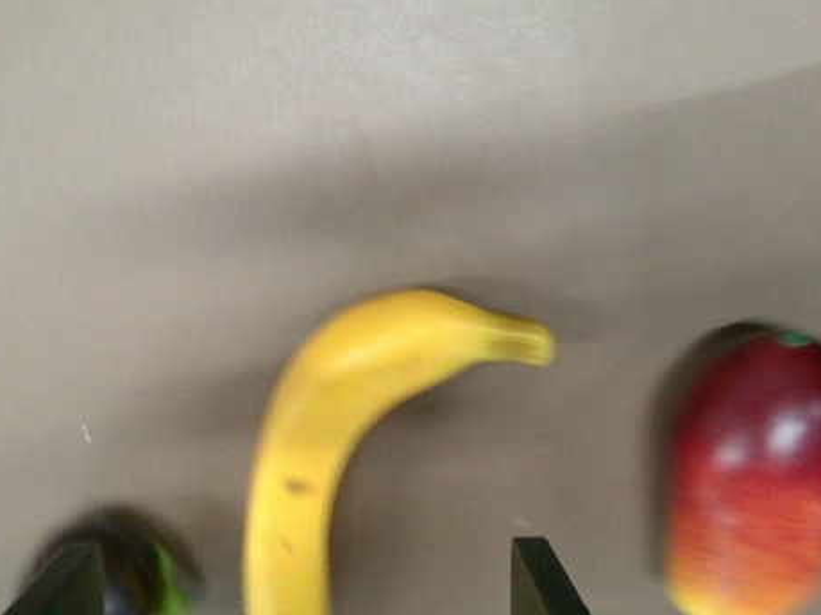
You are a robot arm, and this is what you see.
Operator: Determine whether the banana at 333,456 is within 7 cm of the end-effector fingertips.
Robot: No.
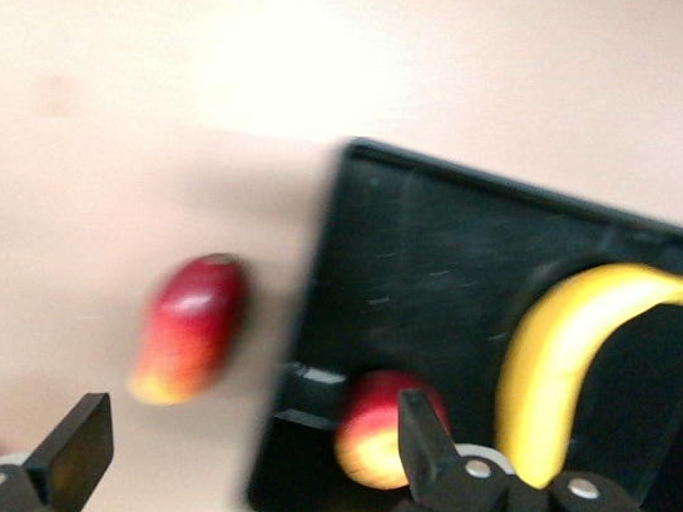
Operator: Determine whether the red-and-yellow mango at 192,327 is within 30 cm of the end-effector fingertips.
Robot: Yes.
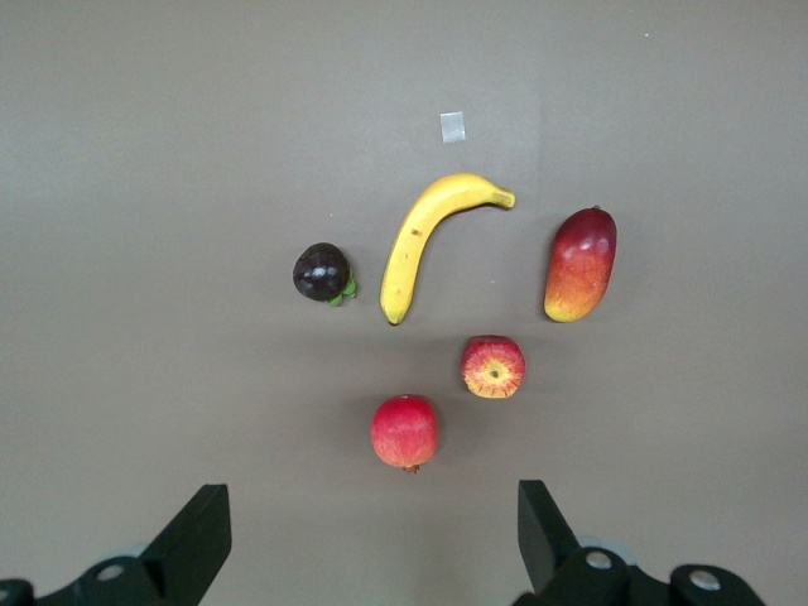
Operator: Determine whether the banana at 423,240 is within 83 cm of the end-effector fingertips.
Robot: Yes.
